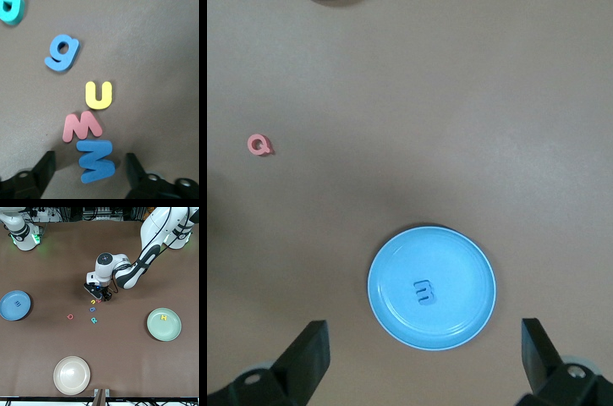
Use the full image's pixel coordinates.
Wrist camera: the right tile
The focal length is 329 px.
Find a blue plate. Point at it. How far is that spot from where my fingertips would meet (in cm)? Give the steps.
Where the fingertips would meet: at (425, 323), depth ≈ 16.4 cm
Blue plate: at (395, 279), depth ≈ 51.7 cm
Ahead = object depth − fingertip depth = 51.7 − 16.4 = 35.3 cm
Right of the fingertips ≈ -7.2 cm
Down from the fingertips ≈ 5.9 cm
Total distance = √(ahead² + right² + down²) = √(35.3² + (-7.2)² + 5.9²) = 36.5 cm
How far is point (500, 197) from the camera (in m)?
0.497
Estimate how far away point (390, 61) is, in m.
0.487
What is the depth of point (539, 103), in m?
0.477
